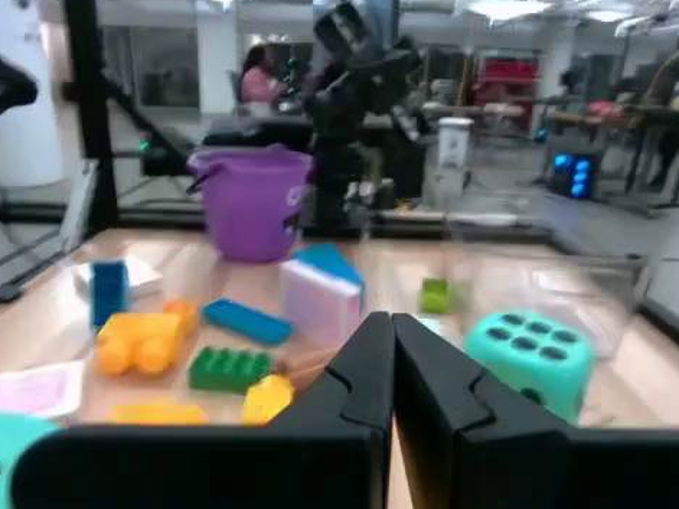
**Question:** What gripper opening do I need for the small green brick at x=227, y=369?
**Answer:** 3.6 cm

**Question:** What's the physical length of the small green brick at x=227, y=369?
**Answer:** 6.4 cm

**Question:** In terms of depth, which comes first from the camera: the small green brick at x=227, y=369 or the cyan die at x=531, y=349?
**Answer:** The cyan die

